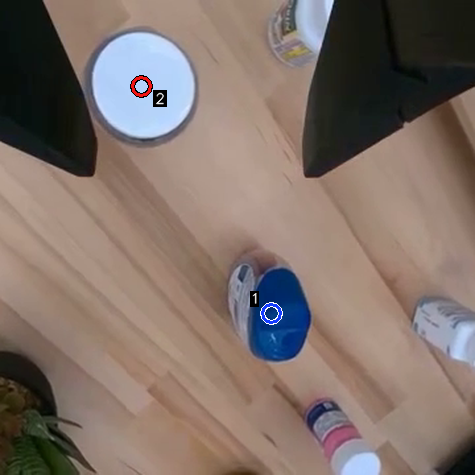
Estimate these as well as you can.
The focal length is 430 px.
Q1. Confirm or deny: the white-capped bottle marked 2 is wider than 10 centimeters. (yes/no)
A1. no

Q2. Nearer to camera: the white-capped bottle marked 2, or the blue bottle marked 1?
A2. The nearer one is the white-capped bottle.

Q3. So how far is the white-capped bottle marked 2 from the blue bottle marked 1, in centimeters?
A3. My estimate is 16.3 centimeters.

